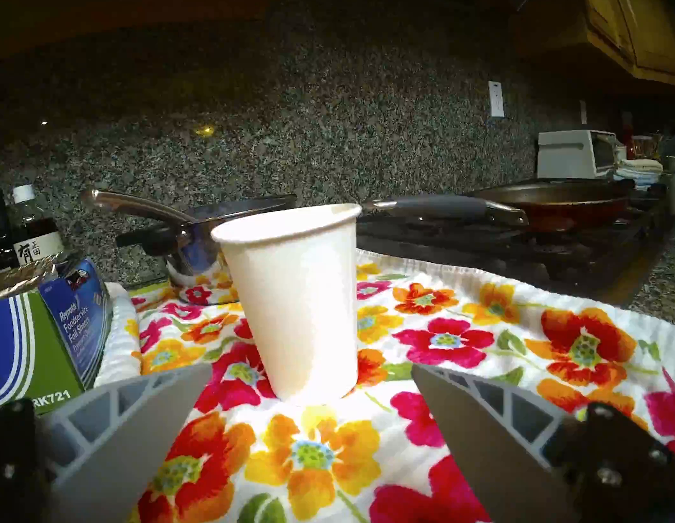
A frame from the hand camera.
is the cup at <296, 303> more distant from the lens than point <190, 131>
No
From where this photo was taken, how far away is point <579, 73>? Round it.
113 cm
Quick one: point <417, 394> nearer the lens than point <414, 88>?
Yes
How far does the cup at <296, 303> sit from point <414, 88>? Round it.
82 cm
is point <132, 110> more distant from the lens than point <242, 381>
Yes
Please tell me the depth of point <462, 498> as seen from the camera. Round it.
11 cm
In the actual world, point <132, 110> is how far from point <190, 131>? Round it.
11 cm
